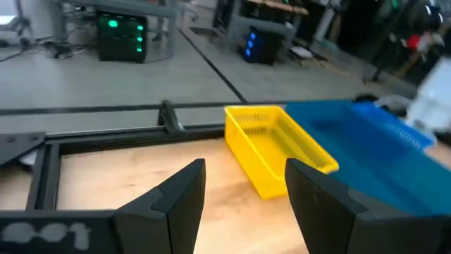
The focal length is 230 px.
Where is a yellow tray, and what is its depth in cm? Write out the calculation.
Location: (276, 145)
Edge pixels: (239, 164), (300, 126)
Size in pixels = √((300 - 239)² + (164 - 126)²) = 72 px
Real size ≈ 11.5 cm
Distance = focal length · real size / size in pixels = 230 · 11.5 / 72 = 36.7 cm
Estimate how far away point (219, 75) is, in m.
2.761
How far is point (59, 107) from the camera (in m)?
1.597
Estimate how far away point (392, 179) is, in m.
0.411
